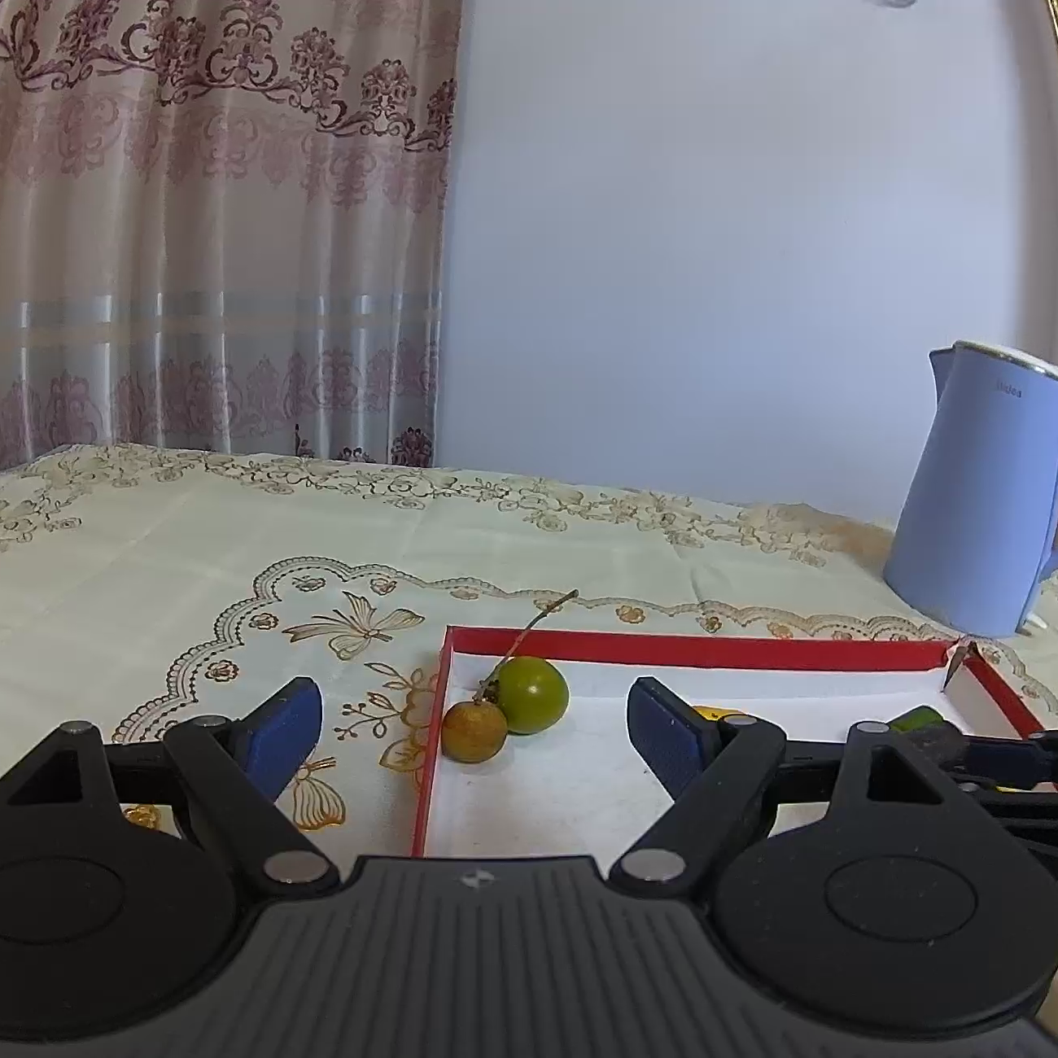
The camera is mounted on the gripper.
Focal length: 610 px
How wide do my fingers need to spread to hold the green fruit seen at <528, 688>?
3.1 centimeters
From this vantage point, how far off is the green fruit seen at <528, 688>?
25.3 centimeters
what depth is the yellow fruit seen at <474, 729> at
23.5 centimeters
